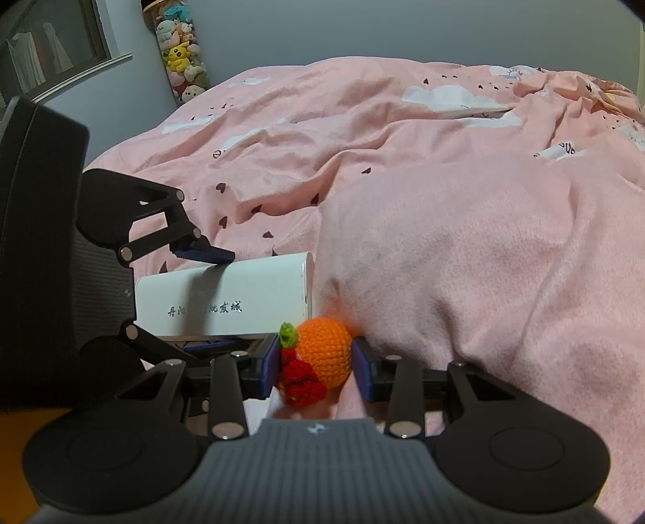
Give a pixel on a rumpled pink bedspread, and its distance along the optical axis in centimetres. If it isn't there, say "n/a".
(443,210), 12.7cm
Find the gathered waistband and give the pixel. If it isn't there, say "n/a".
n/a
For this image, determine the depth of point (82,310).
10.3cm or so.
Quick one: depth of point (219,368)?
Roughly 8.7cm.
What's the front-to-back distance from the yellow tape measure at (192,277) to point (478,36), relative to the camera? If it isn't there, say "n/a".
n/a
